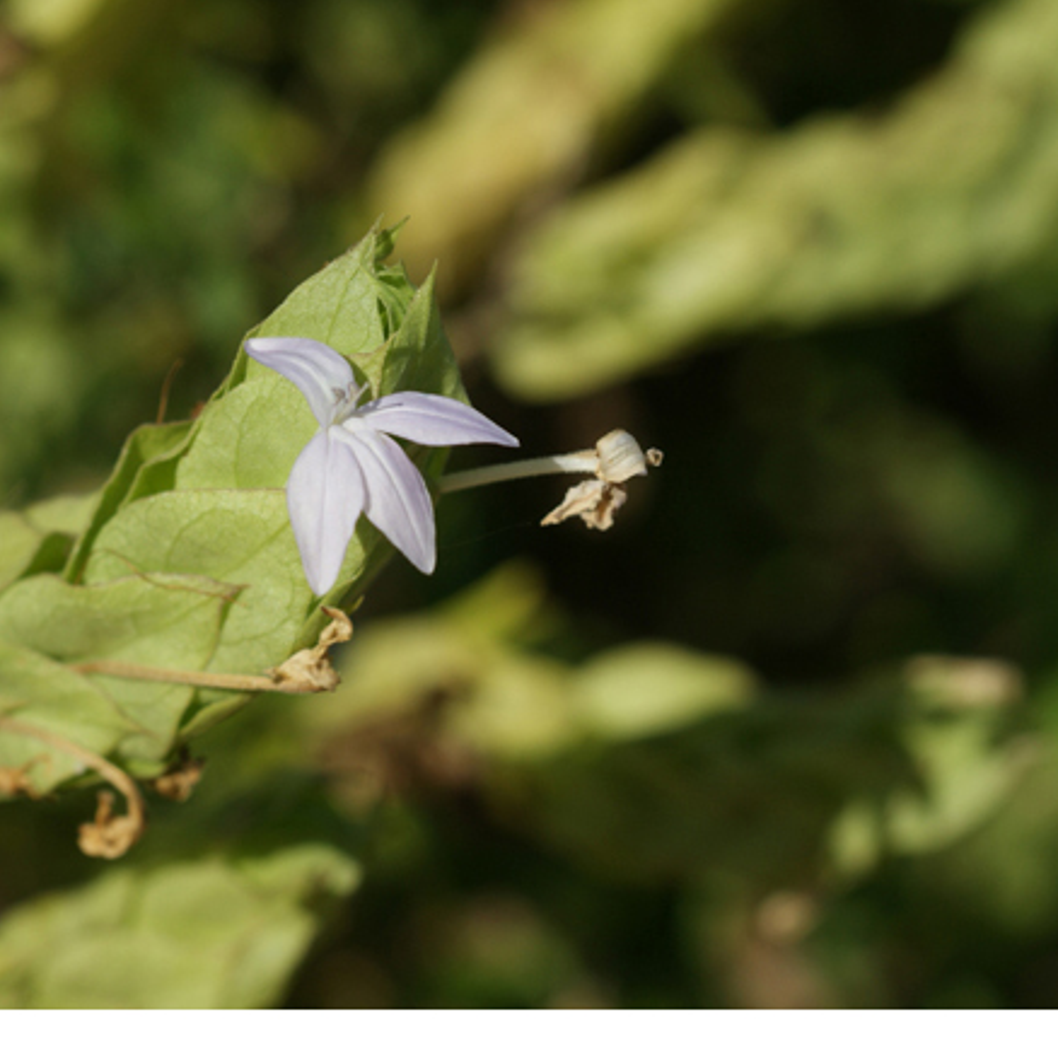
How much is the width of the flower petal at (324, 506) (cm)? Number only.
0.5
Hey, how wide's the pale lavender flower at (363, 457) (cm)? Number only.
1.8
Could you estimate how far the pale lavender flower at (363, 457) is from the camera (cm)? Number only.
14.1
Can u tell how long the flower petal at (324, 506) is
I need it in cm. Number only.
1.2
